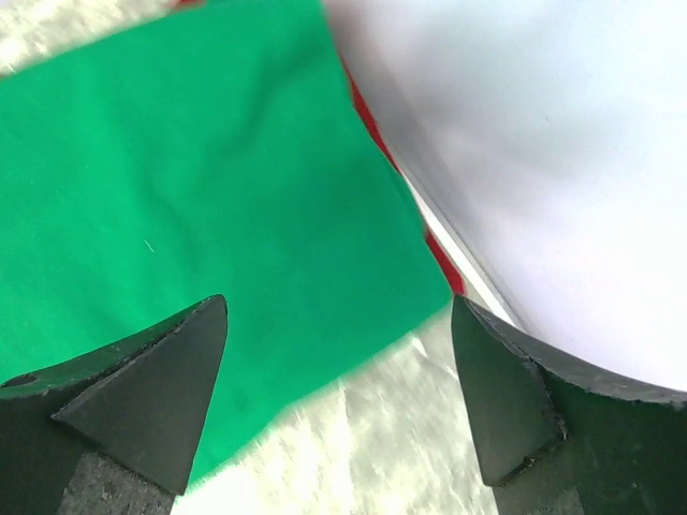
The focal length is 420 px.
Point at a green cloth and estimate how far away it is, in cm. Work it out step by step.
Position in the image: (189, 158)
Edge pixels: (89, 45), (268, 420)
Size in pixels = √((268 − 89)² + (420 − 45)²) = 416 px
Real size ≈ 18.8 cm
Distance = focal length × real size ÷ size in pixels = 420 × 18.8 ÷ 416 = 19.0 cm
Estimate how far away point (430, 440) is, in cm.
29.2
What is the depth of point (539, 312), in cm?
27.9
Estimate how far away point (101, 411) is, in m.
0.077
